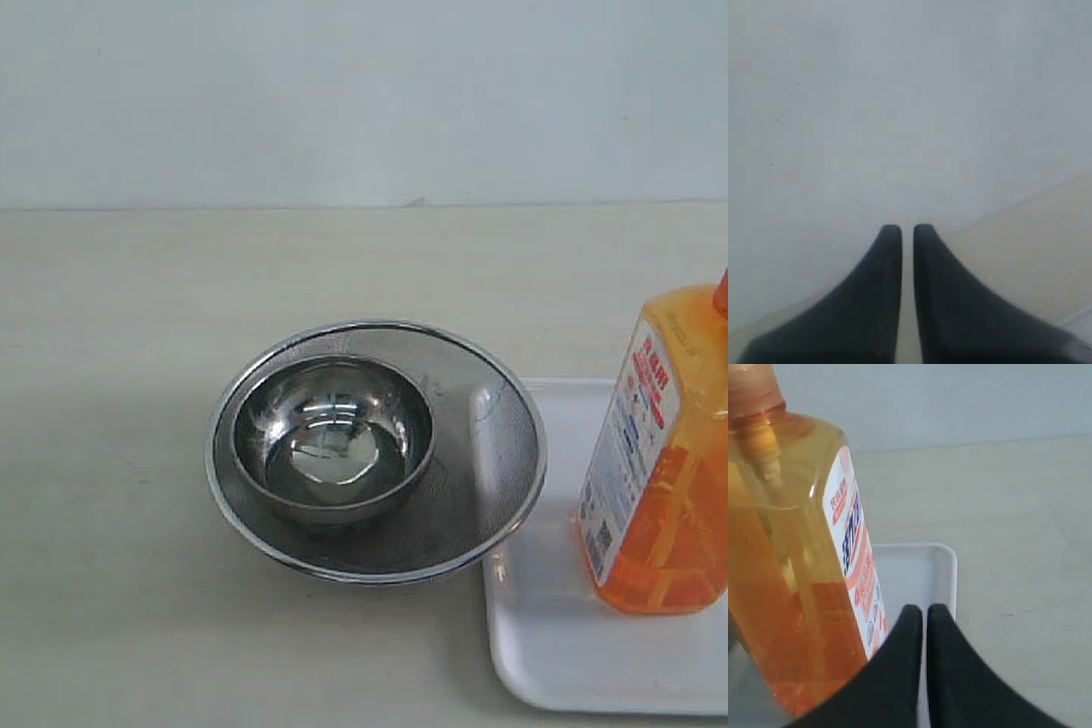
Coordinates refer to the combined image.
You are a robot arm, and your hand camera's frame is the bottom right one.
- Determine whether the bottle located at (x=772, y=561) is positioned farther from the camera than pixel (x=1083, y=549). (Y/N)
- N.
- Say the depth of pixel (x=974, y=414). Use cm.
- Pixel (x=974, y=414) has a depth from the camera of 60.2 centimetres.
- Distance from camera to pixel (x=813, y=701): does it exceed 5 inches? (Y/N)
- Y.
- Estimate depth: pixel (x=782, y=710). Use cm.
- The camera is separated from pixel (x=782, y=710) by 29.1 centimetres.
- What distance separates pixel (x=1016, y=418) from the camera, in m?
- The depth of pixel (x=1016, y=418) is 0.602 metres.
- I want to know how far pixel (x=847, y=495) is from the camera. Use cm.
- The depth of pixel (x=847, y=495) is 20.9 centimetres.
